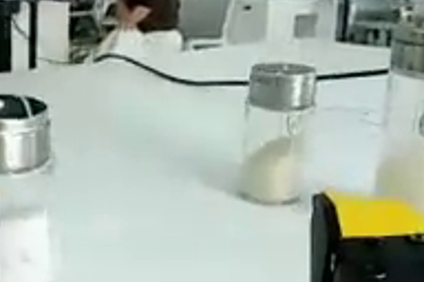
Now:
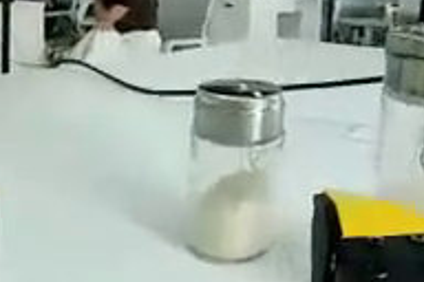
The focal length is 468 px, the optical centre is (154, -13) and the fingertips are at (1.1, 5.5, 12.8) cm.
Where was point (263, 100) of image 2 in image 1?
[301, 76]
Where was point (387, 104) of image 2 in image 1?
[392, 81]
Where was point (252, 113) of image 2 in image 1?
[293, 84]
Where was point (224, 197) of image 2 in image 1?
[268, 154]
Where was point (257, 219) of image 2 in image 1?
[293, 172]
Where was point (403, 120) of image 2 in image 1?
[404, 91]
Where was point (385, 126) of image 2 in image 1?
[390, 98]
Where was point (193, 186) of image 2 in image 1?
[244, 147]
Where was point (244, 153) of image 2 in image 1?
[284, 119]
